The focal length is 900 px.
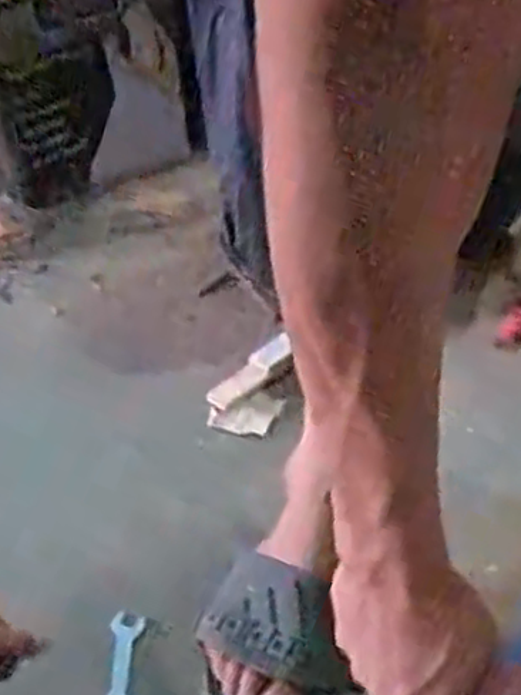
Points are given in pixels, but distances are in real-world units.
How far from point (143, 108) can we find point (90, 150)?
0.084 metres

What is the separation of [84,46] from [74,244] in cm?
22.2

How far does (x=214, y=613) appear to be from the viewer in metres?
0.672

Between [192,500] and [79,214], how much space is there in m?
0.438

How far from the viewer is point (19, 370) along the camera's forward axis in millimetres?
957

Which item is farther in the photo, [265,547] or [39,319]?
[39,319]

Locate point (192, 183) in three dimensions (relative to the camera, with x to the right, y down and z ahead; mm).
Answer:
(-84, -192, 1145)

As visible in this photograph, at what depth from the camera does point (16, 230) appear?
1104 millimetres

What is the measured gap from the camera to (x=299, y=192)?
38.4cm

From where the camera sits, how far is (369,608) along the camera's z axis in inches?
18.38

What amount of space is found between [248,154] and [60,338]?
289 millimetres

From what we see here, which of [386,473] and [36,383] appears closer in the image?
[386,473]

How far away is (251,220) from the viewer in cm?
92.9

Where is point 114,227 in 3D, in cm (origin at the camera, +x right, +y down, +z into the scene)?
(-17.7, -13.8, 111.6)

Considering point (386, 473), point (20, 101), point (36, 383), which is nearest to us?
point (386, 473)

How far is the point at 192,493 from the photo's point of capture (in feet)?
2.787

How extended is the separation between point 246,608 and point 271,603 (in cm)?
2.3

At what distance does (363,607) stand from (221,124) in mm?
576

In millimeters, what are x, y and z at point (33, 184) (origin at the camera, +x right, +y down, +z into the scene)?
(-273, -188, 1116)

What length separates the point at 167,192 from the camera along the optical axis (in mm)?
1142

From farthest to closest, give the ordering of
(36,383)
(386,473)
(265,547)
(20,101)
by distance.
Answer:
(20,101)
(36,383)
(265,547)
(386,473)

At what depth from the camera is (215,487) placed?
0.852 metres

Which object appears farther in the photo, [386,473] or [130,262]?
[130,262]
